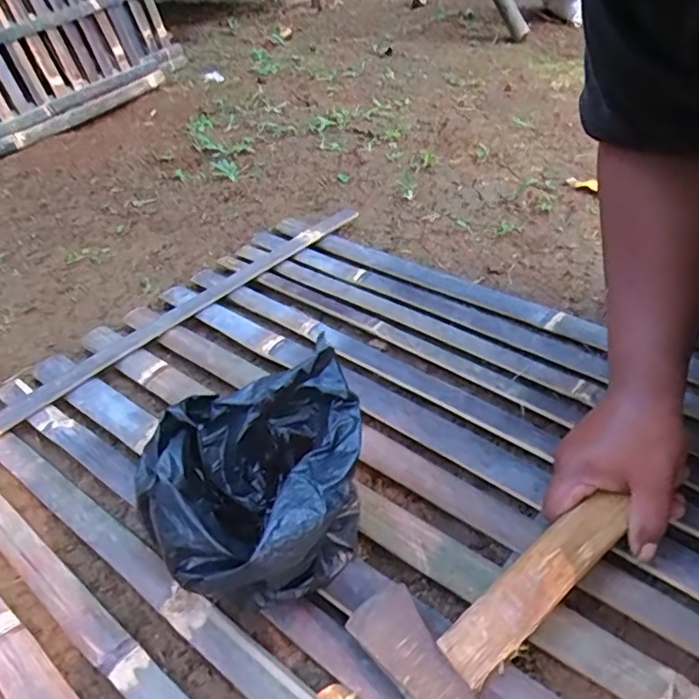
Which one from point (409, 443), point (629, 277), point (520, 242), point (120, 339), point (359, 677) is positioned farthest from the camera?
point (520, 242)

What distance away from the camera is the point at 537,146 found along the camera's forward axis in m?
1.021

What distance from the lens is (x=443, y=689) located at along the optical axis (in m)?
0.344

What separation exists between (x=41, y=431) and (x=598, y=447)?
504 mm

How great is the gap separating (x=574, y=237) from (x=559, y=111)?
49.8 centimetres

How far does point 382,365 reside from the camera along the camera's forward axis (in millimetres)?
615

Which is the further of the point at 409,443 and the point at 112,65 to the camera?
the point at 112,65

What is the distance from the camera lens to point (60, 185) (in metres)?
1.003

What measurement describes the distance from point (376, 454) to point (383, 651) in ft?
0.591

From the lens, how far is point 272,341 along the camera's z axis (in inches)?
25.07

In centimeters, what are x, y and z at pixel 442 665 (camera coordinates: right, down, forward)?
(5.7, 19.3, 35.4)

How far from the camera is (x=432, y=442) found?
1.710 feet

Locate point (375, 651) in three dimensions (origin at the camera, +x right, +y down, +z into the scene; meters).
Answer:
(0.016, 0.190, 0.365)

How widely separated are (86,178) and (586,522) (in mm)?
975

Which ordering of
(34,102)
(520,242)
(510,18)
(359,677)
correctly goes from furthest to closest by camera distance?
1. (510,18)
2. (34,102)
3. (520,242)
4. (359,677)

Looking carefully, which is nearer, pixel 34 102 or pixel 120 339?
pixel 120 339

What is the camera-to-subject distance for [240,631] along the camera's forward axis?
40.7 centimetres

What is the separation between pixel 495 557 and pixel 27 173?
1.045 meters

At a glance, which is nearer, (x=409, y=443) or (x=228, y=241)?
(x=409, y=443)

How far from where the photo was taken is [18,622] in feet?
1.378

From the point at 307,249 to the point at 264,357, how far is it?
8.03 inches

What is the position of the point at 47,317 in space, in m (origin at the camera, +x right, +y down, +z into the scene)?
(-0.384, -0.040, 0.735)

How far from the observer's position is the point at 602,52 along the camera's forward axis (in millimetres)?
330
